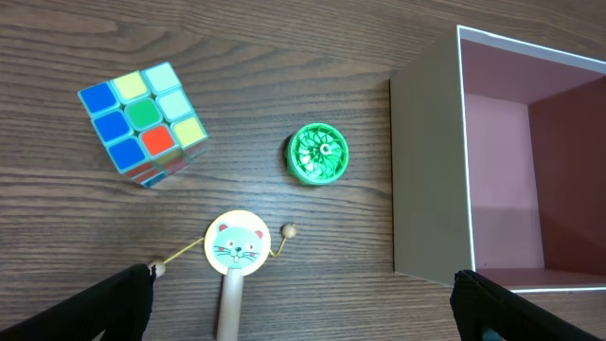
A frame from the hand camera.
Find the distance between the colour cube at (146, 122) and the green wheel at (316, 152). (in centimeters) 12.6 centimeters
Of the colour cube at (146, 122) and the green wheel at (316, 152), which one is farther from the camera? The green wheel
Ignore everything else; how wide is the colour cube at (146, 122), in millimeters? 55 millimeters
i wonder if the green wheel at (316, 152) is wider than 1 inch Yep
